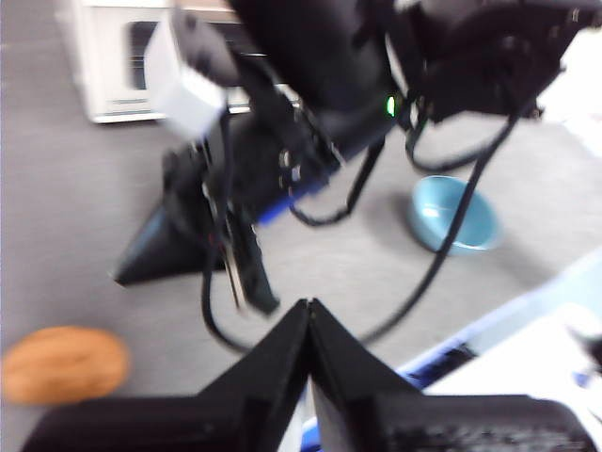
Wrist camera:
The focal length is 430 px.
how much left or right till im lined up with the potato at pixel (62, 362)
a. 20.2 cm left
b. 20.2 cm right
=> a
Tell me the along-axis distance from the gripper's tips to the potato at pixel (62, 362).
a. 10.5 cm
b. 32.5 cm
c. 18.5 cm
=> c
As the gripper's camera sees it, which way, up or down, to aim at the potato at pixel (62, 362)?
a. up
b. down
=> b
